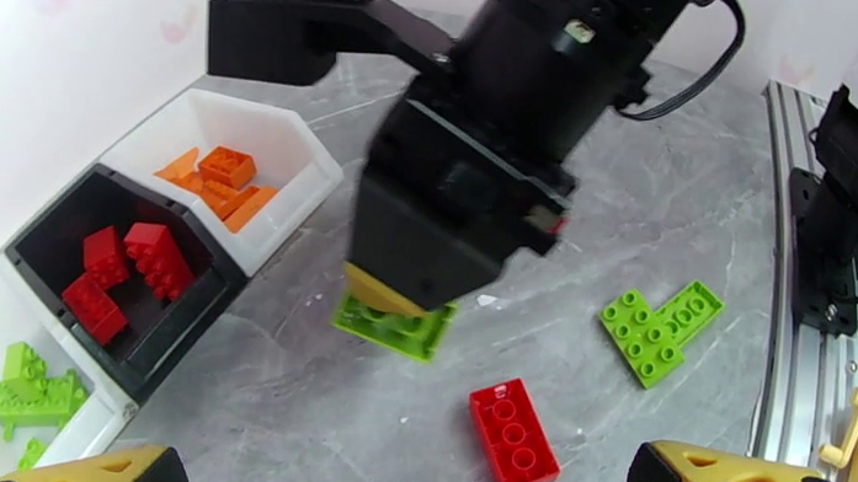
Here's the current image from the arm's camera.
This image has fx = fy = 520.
Q: If the red lego at [511, 434] tows the orange lego at [228, 167] behind it, which way is the pair heading in the image, left or right?
A: right
Q: Coming at the orange lego at [228, 167] from the side nearest the gripper: is that from the right or left in the image?
A: right
Q: When listing objects in order starting from the image's right edge, does the orange brick at [262, 196] come before or after the gripper?
A: after
Q: Turn this picture upside down. Is the red lego at [511, 434] then on the left or right of the orange brick at [262, 196]?
A: left
Q: Once the picture is rotated 180 degrees, which would have the smaller top-origin y pixel value, the red lego at [511, 434] or the orange brick at [262, 196]?
A: the red lego
Q: If the image were displayed upside down on a monitor, which of the orange brick at [262, 196] or the red lego at [511, 434] would a viewer see further down the screen?
A: the orange brick
